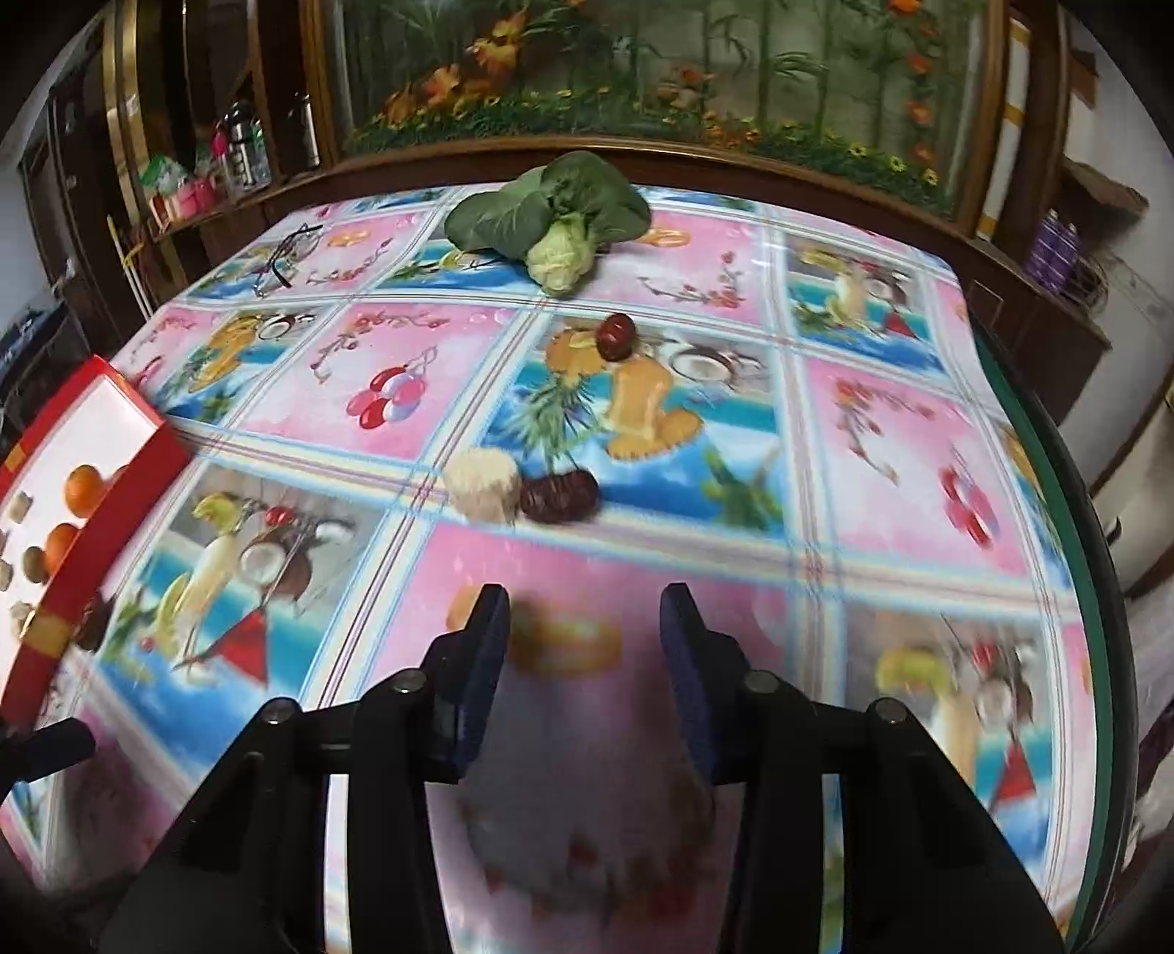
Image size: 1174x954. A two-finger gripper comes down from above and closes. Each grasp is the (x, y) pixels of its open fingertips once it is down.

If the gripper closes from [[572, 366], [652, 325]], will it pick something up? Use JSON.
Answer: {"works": true}

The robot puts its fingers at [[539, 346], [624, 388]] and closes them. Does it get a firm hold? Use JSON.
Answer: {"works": false, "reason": "misses"}

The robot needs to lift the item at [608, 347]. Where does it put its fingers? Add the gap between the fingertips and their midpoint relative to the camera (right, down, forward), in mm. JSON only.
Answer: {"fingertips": [[573, 341], [657, 347]], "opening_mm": 41, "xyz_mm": [16, -68, 211]}

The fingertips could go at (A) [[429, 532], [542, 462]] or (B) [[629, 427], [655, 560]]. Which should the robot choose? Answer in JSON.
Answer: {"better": "A", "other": "misses"}

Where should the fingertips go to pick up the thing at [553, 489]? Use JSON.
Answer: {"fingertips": [[513, 437], [518, 575]]}

